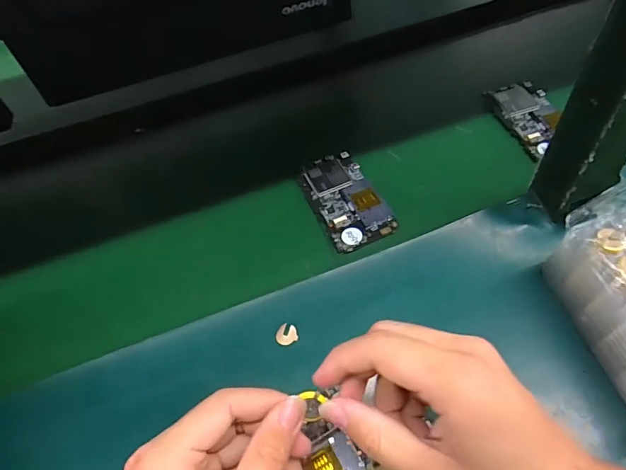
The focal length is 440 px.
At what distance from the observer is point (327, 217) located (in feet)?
1.446

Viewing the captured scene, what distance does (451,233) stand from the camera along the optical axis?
399 millimetres

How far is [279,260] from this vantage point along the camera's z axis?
42.9 cm

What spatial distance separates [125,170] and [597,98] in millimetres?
591

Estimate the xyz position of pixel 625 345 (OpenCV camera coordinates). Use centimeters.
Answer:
(21.6, 7.6, 28.9)

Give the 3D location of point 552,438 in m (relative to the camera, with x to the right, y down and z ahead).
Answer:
(0.112, 0.095, 0.197)

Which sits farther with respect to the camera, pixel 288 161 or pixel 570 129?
pixel 288 161

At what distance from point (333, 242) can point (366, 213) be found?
0.046 meters

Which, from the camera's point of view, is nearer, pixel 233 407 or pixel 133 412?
pixel 233 407

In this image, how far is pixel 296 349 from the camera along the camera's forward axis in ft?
1.199

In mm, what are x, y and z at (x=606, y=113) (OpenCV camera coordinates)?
(205, -85, 293)

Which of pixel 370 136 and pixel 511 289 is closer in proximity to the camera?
pixel 511 289

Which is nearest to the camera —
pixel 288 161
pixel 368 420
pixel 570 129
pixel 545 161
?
pixel 368 420

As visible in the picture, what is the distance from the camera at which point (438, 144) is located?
0.499m

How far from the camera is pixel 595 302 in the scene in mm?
310

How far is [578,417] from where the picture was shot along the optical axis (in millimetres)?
309

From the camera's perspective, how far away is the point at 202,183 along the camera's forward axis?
2.311 ft

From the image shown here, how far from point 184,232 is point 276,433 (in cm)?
26.8

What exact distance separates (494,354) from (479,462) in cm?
5.0

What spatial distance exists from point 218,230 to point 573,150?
0.330 meters

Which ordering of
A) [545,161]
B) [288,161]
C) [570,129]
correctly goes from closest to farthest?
1. [570,129]
2. [545,161]
3. [288,161]

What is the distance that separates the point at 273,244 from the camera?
0.438m
